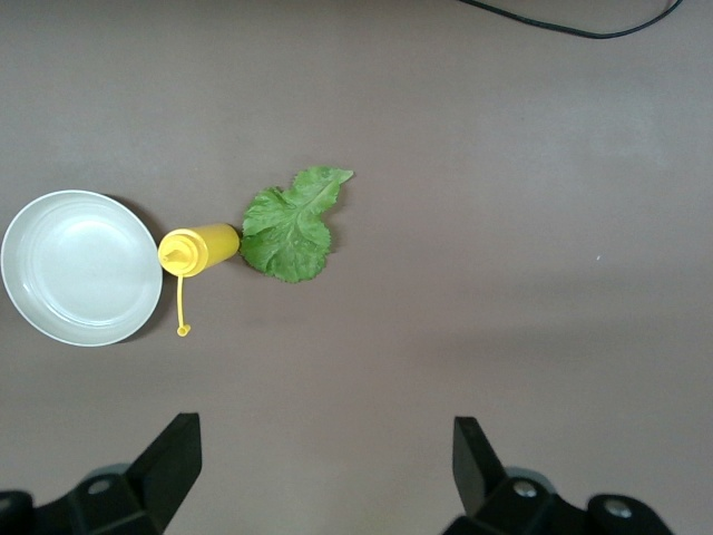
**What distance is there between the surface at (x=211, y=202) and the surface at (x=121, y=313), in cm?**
around 18.8 cm

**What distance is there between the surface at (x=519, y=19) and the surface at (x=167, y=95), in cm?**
around 43.8 cm

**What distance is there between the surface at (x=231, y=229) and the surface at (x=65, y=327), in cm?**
around 25.6 cm

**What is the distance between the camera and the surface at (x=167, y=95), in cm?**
around 52.5 cm

